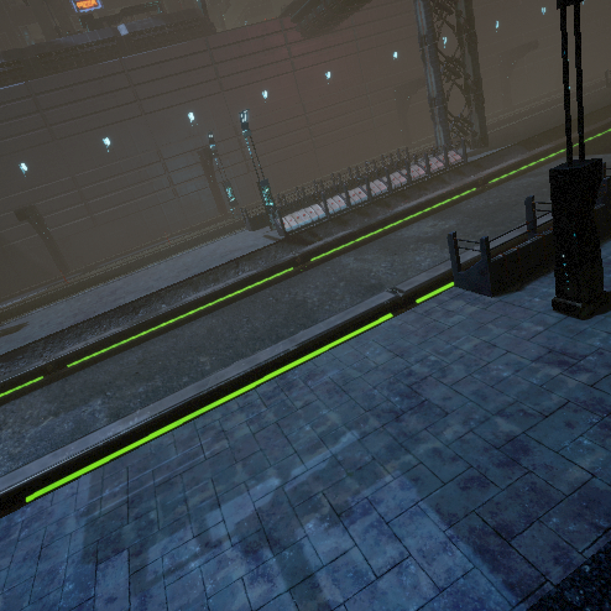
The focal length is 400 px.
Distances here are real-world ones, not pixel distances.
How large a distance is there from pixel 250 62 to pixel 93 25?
11.4 meters

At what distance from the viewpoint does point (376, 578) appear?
4123 mm

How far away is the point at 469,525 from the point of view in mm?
4357

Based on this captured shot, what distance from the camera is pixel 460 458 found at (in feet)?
16.7

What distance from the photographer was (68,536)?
564 centimetres

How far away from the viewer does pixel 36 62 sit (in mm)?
23554

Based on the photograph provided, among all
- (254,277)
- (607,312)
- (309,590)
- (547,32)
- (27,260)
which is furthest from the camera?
(547,32)

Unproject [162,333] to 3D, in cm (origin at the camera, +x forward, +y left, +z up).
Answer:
(1458, 538, -102)

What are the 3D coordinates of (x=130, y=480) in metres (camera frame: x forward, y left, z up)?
(6.33, 2.82, -2.80)

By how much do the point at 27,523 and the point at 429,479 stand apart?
6063 mm

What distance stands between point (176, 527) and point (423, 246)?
1255 cm

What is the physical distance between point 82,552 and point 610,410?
7.07 m

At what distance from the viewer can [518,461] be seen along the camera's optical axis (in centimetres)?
485

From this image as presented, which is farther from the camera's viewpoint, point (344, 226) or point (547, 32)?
point (547, 32)

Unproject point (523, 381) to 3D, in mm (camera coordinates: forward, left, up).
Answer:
(5973, -3134, -1083)

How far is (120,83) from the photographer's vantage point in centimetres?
2532

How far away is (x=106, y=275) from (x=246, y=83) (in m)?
17.7

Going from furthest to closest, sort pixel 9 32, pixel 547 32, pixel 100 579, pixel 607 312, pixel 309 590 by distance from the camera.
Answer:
pixel 547 32
pixel 9 32
pixel 607 312
pixel 100 579
pixel 309 590

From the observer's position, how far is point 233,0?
38745 millimetres

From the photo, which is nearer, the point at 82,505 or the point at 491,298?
the point at 82,505

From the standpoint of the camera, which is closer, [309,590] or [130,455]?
[309,590]

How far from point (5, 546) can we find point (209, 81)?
29.6 m

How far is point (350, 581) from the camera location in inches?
163
